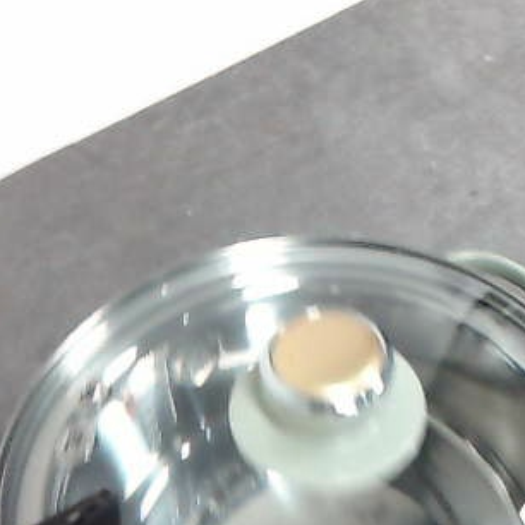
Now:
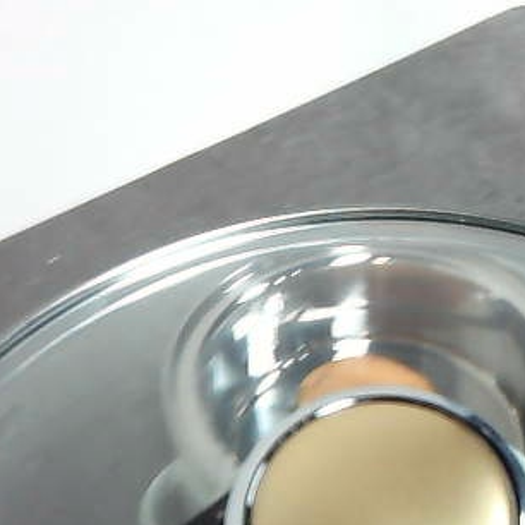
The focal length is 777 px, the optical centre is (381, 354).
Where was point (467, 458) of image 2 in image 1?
moved
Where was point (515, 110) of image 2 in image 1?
[457, 83]
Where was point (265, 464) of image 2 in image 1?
moved
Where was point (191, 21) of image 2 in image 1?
out of view
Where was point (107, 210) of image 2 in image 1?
out of view
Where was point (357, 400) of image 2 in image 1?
moved
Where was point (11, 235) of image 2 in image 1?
out of view
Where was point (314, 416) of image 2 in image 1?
moved
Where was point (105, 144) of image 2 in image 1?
out of view
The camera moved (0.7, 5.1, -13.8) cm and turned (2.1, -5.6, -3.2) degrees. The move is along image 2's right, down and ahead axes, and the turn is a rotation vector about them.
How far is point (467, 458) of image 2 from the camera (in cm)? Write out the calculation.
In image 1: it moved, so can't triangulate
Estimated depth ≈ 10.7 cm
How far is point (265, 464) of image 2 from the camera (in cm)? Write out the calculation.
In image 1: it moved, so can't triangulate
Estimated depth ≈ 10.8 cm
